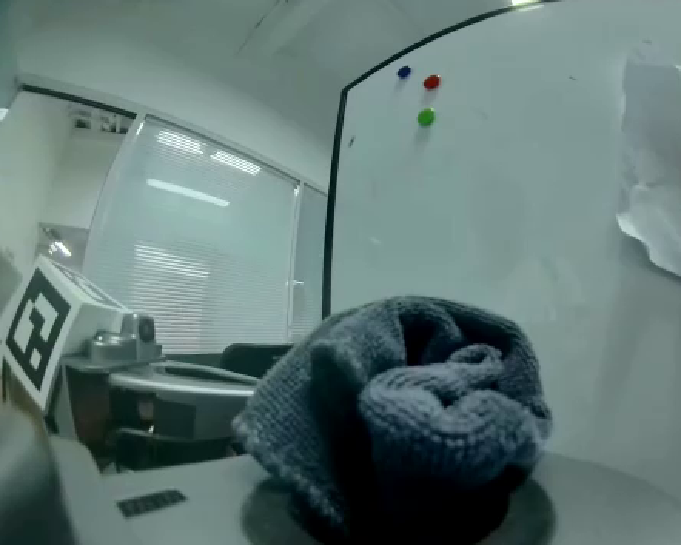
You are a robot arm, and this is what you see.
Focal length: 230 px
Prompt: What's the camera depth reading for point (501,193)? Use a full sentence.
Response: Relative to the camera, point (501,193) sits at a depth of 216 mm.

Prompt: What's the depth to point (441,130)? Use a full sentence.
Response: The distance from the camera to point (441,130) is 296 mm.

Prompt: In this picture, how far from the camera is point (256,165)? Use a full sentence.
Response: The z-distance from the camera to point (256,165) is 1782 mm.

Prompt: Out of point (355,140) and point (478,122), which one is the farther away? Use a full sentence.
Response: Between point (355,140) and point (478,122), the one lying at greater depth is point (355,140).

Prompt: Point (478,122) is how far from point (355,140)? Use a full sentence.
Response: Measured point to point, point (355,140) and point (478,122) are 241 mm apart.

Prompt: How far is point (578,439) from where the picture was taken? Use a full sentence.
Response: Relative to the camera, point (578,439) sits at a depth of 103 mm.

Prompt: How far away does point (572,388) sit from the point where this was shot? Use a full sentence.
Response: The image puts point (572,388) at a depth of 123 mm.

Prompt: Straight-line distance, point (501,193) to point (256,165)? Use a full sentence.
Response: The straight-line distance between point (501,193) and point (256,165) is 1916 mm.

